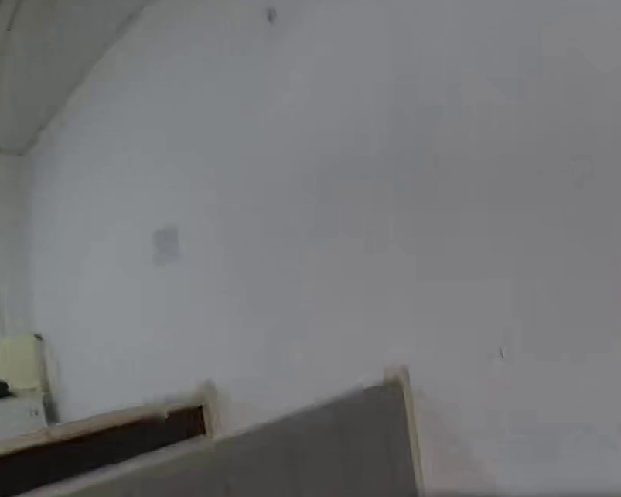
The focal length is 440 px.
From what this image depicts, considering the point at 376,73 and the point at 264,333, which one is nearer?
the point at 376,73

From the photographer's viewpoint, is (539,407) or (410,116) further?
(410,116)

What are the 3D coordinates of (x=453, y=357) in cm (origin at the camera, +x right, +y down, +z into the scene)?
(38.0, 28.6, 110.4)

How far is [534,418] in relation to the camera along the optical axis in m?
0.942

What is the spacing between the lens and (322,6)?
1.538 meters

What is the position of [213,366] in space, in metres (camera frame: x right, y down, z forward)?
(-0.411, 0.463, 1.753)

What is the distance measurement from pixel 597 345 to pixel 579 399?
0.144m

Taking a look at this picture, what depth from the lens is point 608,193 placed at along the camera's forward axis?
884mm

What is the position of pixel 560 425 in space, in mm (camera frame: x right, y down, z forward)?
(612, 423, 897)

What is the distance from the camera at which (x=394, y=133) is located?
1.287 meters

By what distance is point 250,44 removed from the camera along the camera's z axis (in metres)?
1.765

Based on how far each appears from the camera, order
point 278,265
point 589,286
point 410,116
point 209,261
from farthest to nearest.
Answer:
point 209,261 → point 278,265 → point 410,116 → point 589,286

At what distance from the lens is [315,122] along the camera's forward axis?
148.4 centimetres

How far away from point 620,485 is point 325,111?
4.679 feet

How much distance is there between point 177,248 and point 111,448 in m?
0.905

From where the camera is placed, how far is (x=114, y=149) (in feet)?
8.154

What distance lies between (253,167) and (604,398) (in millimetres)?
1386

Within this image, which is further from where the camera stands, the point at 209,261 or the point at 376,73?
the point at 209,261

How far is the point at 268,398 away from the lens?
60.61 inches

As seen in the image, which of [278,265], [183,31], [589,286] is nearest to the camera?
[589,286]

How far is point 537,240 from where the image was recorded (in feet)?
3.243

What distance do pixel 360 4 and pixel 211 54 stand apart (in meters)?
0.795

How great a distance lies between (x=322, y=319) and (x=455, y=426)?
54.2cm
